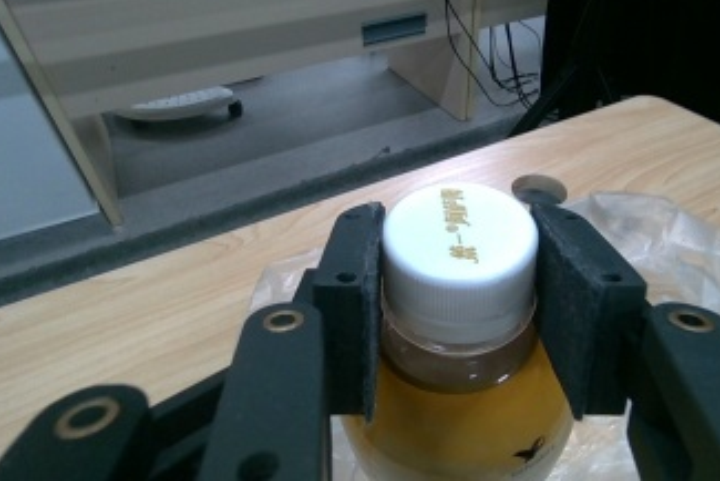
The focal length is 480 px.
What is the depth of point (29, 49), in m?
1.016
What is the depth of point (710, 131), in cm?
50.8
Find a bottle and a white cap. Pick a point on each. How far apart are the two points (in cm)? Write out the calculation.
Bottle: pixel (472, 417), depth ≈ 8.1 cm
White cap: pixel (459, 229), depth ≈ 8.6 cm
Gap in the image plane ≈ 3.2 cm
Depth gap = 8.6 − 8.1 = 0.5 cm
Distance = √(gap in the image plane² + depth gap²) = √(3.2² + 0.5²) = 3.2 cm
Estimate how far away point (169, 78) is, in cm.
119.7
